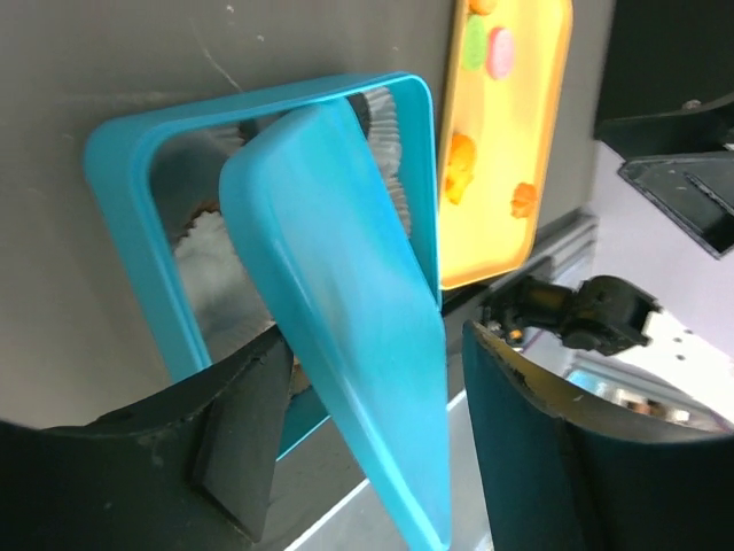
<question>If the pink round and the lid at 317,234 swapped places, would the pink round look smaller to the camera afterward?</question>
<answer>no</answer>
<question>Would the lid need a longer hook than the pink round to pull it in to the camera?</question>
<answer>no</answer>
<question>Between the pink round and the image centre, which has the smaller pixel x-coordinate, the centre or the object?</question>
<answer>the centre</answer>
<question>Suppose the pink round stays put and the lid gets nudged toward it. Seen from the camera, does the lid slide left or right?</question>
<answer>right</answer>
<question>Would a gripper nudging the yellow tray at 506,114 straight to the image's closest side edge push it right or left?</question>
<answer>right</answer>
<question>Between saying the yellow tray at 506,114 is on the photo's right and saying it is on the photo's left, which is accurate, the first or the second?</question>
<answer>the first</answer>
